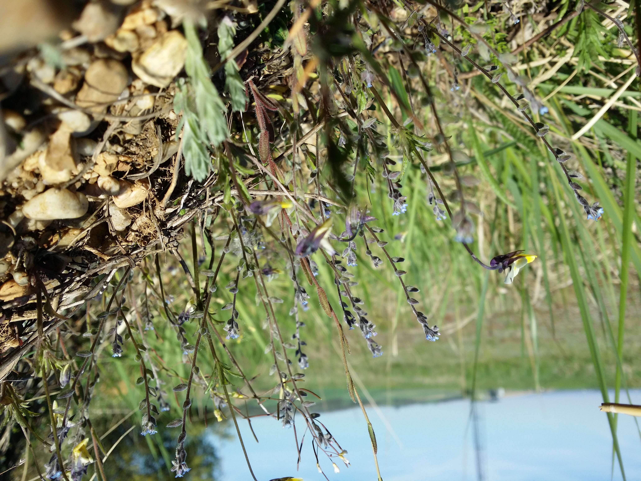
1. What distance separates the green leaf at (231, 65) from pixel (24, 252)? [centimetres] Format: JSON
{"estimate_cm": 8.3}
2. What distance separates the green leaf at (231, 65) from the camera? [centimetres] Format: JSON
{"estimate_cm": 12.0}
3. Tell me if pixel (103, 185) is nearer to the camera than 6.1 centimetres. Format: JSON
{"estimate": false}
